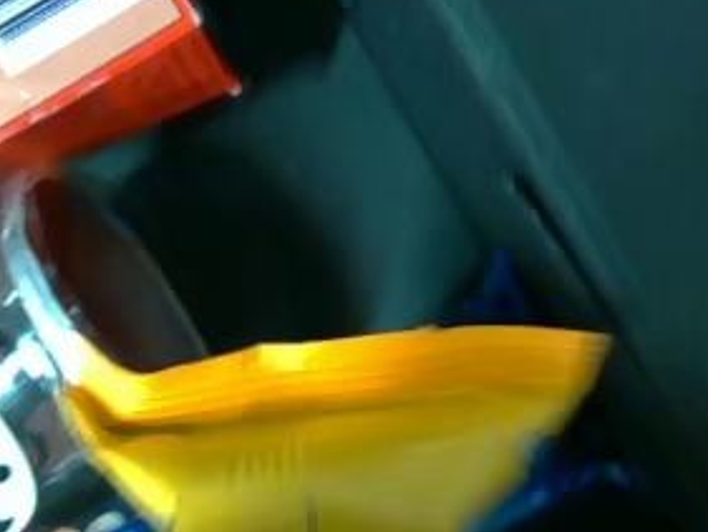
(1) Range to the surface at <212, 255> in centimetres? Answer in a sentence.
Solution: It's roughly 19 centimeters from the lens.
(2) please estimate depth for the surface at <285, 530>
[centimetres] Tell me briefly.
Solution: Roughly 8 centimeters from the viewpoint.
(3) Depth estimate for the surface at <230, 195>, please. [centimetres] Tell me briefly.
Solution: Close to 19 centimeters.
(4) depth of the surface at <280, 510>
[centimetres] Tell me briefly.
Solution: Maybe 8 centimeters.
